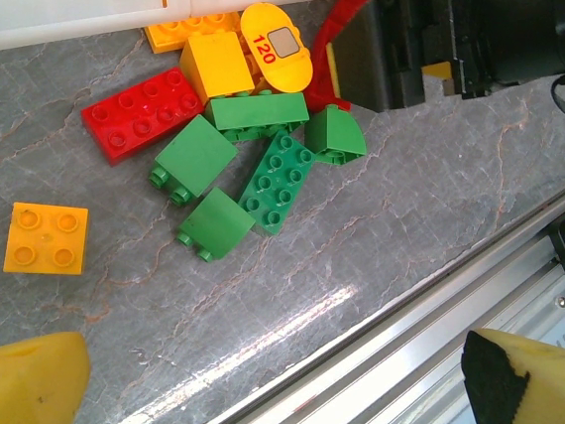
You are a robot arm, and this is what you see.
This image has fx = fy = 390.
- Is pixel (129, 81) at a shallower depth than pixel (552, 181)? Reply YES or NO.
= YES
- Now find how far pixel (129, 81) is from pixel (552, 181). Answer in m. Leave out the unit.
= 0.408
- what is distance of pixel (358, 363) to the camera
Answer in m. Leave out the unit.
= 0.280
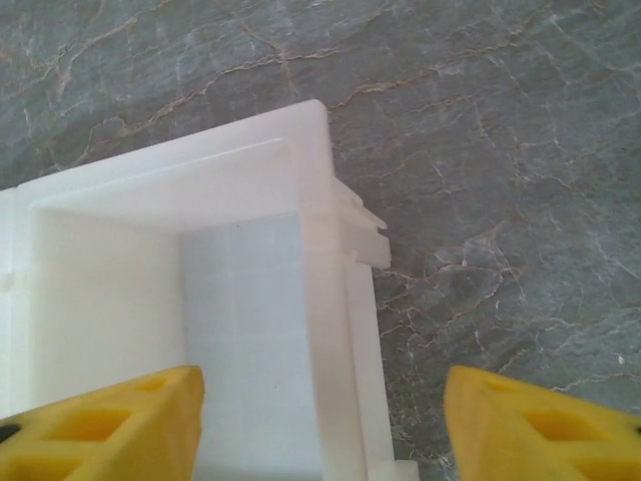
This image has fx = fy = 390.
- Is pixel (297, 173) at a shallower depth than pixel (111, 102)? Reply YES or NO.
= YES
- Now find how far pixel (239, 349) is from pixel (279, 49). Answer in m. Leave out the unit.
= 0.153
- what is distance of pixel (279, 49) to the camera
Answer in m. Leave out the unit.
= 0.203
